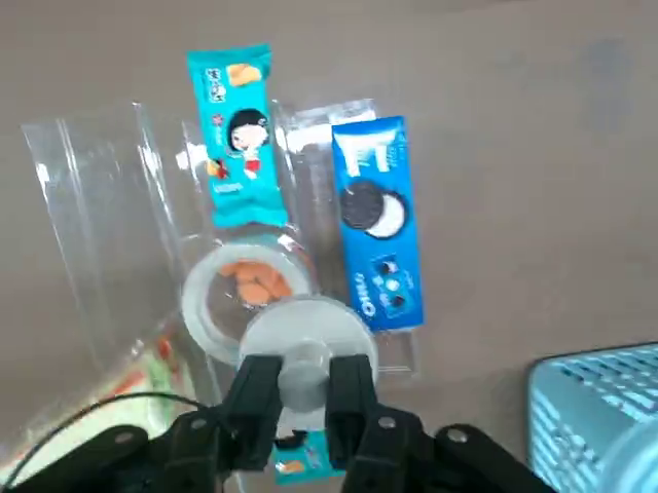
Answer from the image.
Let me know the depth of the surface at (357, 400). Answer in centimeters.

11.5 cm from the camera.

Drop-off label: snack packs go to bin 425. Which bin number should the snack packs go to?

The snack packs should go to bin 425.

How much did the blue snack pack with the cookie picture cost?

The photo doesn't show its price, so I can't tell.

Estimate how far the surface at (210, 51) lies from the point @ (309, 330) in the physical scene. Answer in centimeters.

Close to 21.6 cm.

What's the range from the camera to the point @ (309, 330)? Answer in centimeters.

14.9 cm.

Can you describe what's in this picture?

A black gripper is at a round, pale object above a clear plastic tray with snack packs and a container of orange-brown pieces, with part of a light blue basket at the right.

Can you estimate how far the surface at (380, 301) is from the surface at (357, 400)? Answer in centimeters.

I'd say 22.4 cm.

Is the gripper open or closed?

Partly open, around a pale knob

